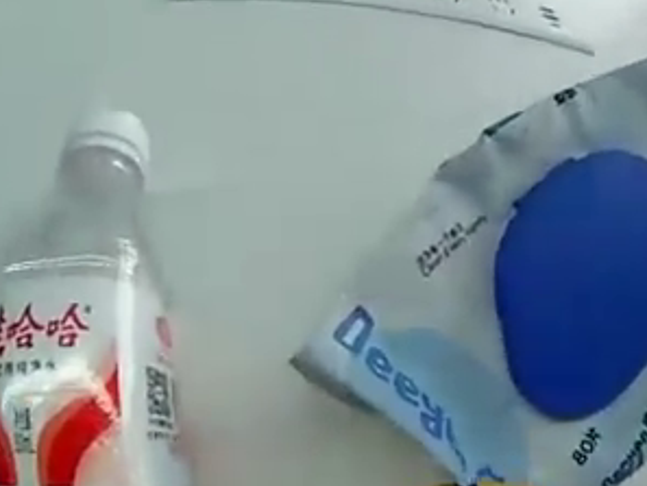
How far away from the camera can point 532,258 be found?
135 mm

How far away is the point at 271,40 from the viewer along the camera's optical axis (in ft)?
0.72

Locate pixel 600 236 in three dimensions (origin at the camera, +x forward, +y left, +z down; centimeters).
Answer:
(13.5, -9.2, -0.4)

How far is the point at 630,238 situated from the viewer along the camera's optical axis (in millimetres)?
134

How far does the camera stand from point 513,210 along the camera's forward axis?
0.14 m

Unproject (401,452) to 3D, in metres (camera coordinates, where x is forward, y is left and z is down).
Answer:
(0.136, -0.022, 0.067)

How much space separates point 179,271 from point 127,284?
52mm

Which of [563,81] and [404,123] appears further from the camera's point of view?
[563,81]

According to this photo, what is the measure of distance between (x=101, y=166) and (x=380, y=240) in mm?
104

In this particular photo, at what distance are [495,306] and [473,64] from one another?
161 mm

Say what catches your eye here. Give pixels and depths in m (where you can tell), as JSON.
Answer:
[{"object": "clear water bottle", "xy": [86, 395]}, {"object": "white table", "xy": [303, 112], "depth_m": 0.199}]

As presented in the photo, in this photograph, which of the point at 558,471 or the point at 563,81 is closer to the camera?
the point at 558,471

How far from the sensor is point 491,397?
0.12 metres

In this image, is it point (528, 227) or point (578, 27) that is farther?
point (578, 27)

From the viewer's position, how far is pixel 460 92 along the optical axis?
0.22m

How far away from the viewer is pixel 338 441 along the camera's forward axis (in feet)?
0.45

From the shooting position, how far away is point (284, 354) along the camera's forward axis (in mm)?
148

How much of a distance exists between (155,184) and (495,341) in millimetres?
138
